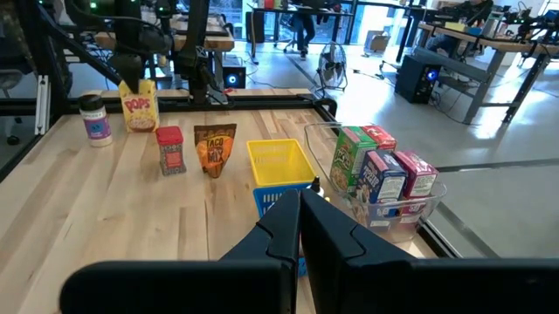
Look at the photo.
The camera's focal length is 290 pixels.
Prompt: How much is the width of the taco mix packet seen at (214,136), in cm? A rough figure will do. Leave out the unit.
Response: 7

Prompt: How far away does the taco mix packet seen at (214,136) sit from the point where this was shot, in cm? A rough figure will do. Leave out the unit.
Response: 55

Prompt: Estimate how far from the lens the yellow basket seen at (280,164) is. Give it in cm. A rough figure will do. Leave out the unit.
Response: 63

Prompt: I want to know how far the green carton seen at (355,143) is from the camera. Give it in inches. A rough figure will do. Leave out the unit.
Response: 20

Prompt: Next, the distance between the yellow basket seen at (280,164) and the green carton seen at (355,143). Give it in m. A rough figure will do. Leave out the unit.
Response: 0.19

